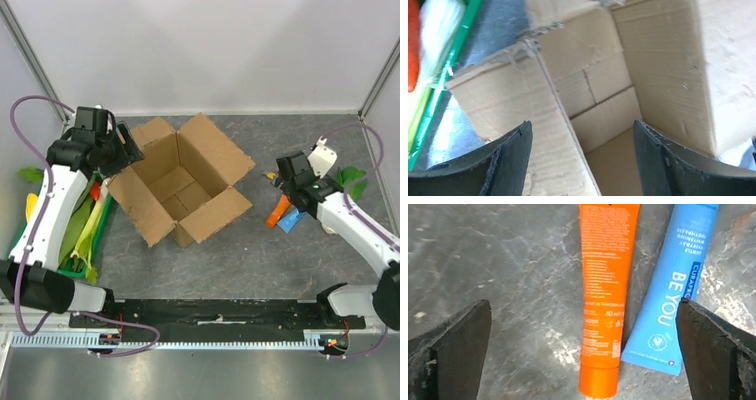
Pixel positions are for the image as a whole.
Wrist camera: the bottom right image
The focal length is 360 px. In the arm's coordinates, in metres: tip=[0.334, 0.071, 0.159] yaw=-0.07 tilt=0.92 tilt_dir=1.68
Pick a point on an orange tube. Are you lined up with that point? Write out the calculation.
Orange tube: at (605, 294)
Going straight down, the gripper lands at: (620, 293)
Offset right in the picture ~ -0.010 m
Offset up in the picture ~ -0.001 m
Picture right, in the arm's axes = (cos(yaw), sin(yaw)) = (cos(-0.07), sin(-0.07)) = (0.998, -0.070)
Picture up, in the arm's axes = (-sin(yaw), cos(yaw)) = (0.070, 0.998)
Move = offset right * picture right + offset up * picture up = -0.010 * (0.998, -0.070) + (-0.001) * (0.070, 0.998) = (-0.010, 0.000) m
New position = tip + move = (0.334, 0.071) + (-0.010, 0.000) = (0.324, 0.071) m
Length of the move = sqrt((-0.010)**2 + 0.000**2) = 0.010 m
Lined up (within 0.02 m)? 0.010 < 0.02, so yes
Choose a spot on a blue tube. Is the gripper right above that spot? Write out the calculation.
Blue tube: at (675, 285)
Going straight down, the gripper lands at: (620, 293)
Offset right in the picture ~ 0.040 m
Offset up in the picture ~ 0.006 m
Picture right, in the arm's axes = (cos(yaw), sin(yaw)) = (cos(-0.07), sin(-0.07)) = (0.998, -0.070)
Picture up, in the arm's axes = (-sin(yaw), cos(yaw)) = (0.070, 0.998)
Move = offset right * picture right + offset up * picture up = 0.040 * (0.998, -0.070) + 0.006 * (0.070, 0.998) = (0.040, 0.003) m
New position = tip + move = (0.334, 0.071) + (0.040, 0.003) = (0.374, 0.074) m
Length of the move = sqrt(0.040**2 + 0.003**2) = 0.040 m
Lined up (within 0.02 m)? 0.040 >= 0.02, so no
